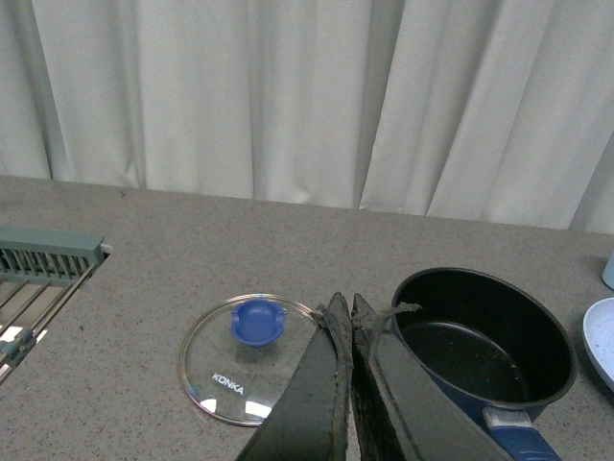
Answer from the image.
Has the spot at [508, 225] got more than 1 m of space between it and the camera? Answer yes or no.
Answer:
No
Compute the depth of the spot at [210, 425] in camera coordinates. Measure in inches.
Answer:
Roughly 14.0 in
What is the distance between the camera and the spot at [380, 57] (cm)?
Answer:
Roughly 57.2 cm
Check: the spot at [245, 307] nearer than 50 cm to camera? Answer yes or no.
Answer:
Yes
